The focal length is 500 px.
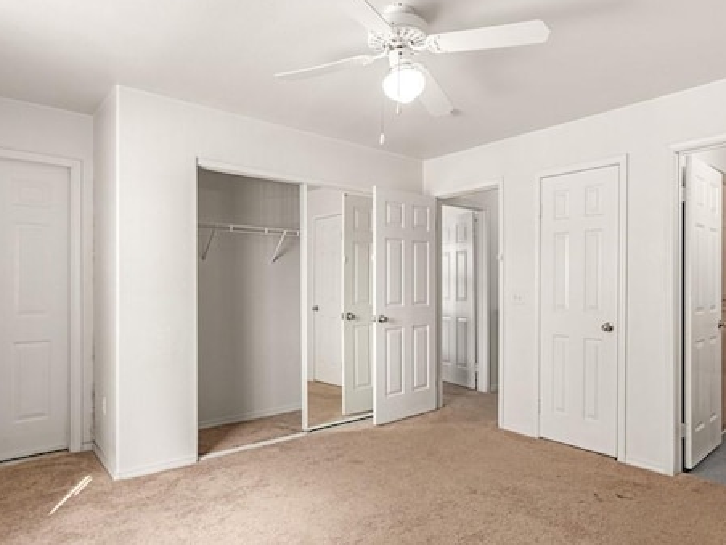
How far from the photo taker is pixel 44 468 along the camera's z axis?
340cm

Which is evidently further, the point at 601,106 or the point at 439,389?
the point at 439,389

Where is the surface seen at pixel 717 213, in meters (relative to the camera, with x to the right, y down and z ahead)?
(2.66, -0.45, 3.54)

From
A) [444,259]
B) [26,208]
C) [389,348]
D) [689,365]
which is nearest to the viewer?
[689,365]

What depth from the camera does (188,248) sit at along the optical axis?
3.51 m

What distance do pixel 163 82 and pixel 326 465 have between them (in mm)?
2657

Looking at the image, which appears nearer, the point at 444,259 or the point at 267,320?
the point at 267,320

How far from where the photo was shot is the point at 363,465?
3336 mm

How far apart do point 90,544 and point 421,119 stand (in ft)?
10.6

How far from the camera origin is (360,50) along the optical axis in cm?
266

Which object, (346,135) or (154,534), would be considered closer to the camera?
(154,534)

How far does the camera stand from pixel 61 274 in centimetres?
379

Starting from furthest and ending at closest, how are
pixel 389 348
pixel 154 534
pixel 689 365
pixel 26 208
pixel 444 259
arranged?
1. pixel 444 259
2. pixel 389 348
3. pixel 26 208
4. pixel 689 365
5. pixel 154 534

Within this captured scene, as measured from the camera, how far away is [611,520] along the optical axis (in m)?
2.44

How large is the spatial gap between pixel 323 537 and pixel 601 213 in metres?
2.79

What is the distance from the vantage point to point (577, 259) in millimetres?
3620

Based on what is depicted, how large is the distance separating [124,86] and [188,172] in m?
0.62

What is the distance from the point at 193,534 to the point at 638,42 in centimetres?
329

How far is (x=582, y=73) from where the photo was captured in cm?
281

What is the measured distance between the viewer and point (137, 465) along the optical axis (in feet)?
10.7

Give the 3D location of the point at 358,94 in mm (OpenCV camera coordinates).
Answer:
(-14, -1143, 3240)

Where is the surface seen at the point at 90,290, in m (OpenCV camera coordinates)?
(-1.99, 0.13, 3.84)

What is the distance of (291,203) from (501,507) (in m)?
3.22
